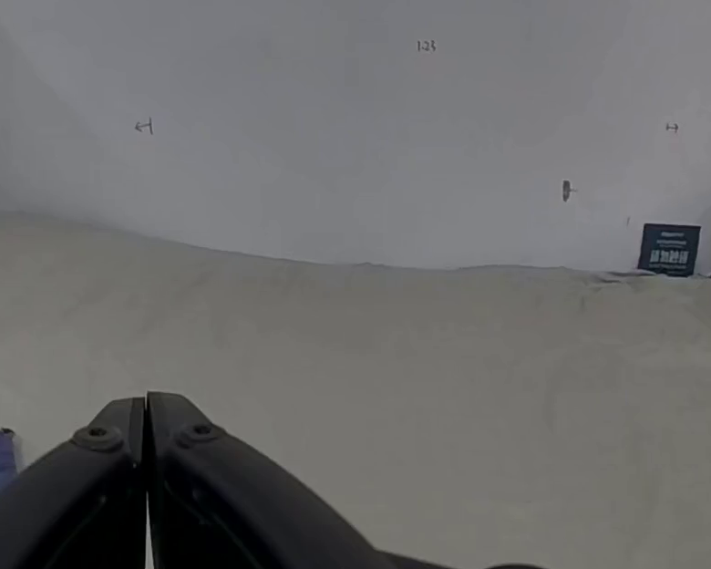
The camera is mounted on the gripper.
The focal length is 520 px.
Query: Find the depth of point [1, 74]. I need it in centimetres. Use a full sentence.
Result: The range from the camera to point [1, 74] is 105.6 cm.
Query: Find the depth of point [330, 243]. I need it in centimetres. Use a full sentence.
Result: The range from the camera to point [330, 243] is 117.6 cm.
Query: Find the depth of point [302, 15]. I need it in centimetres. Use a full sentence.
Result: The range from the camera to point [302, 15] is 101.2 cm.
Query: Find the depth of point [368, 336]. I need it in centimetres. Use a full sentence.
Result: The range from the camera to point [368, 336] is 78.0 cm.
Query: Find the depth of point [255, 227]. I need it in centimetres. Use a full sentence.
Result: The range from the camera to point [255, 227] is 117.0 cm.
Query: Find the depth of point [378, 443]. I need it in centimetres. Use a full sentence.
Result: The range from the camera to point [378, 443] is 54.1 cm.
